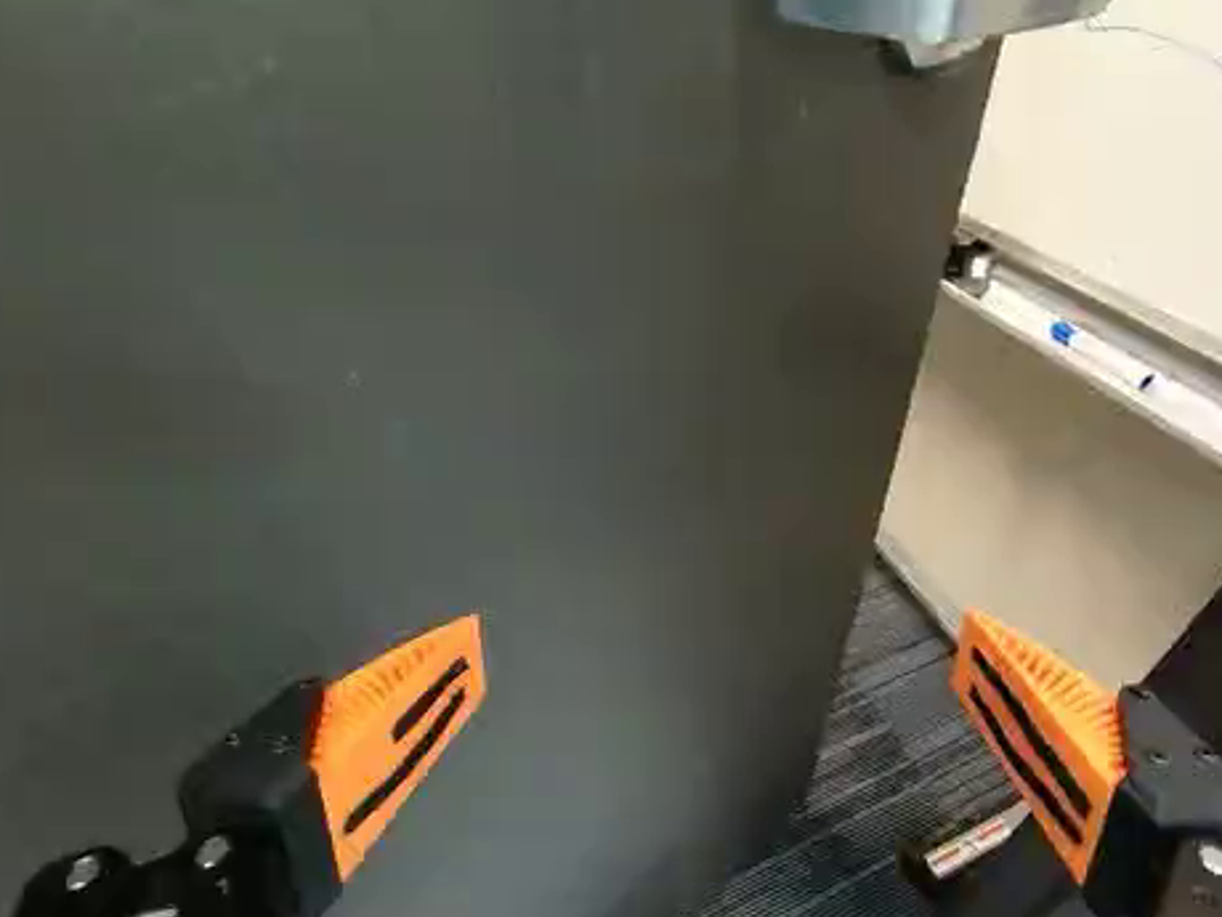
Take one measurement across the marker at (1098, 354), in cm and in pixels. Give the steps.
Real size ≈ 11.9 cm
Edges: (1050, 326), (1151, 384)
Apparent size = √((1151 - 1050)² + (384 - 326)²) = 116 px
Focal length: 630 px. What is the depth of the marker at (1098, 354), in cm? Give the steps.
Distance from the camera = focal length · real size / apparent size = 630 · 11.9 / 116 = 64.6 cm
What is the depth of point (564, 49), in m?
0.196
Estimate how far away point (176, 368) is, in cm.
17.2
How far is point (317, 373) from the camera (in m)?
0.197
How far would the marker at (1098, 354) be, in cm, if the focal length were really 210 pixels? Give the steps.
Distance from the camera = focal length · real size / apparent size = 210 · 11.9 / 116 = 21.5 cm
